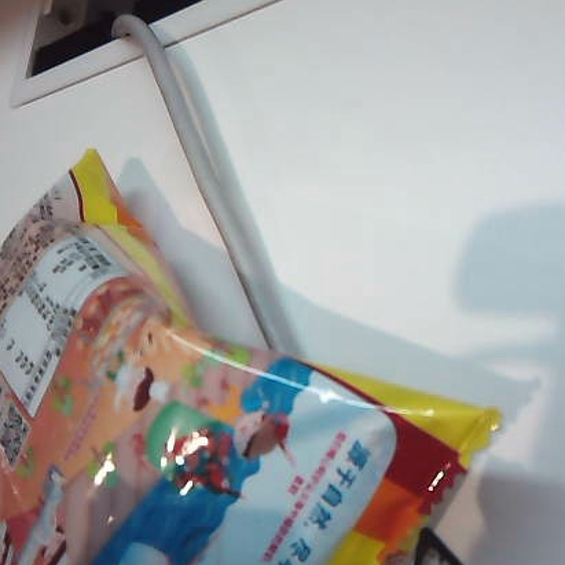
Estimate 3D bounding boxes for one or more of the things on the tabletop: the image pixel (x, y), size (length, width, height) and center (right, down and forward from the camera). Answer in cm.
1. white cable: [245, 248], [16.9, 2.0, 1.9], [-3.1, -4.9, 21.8] cm

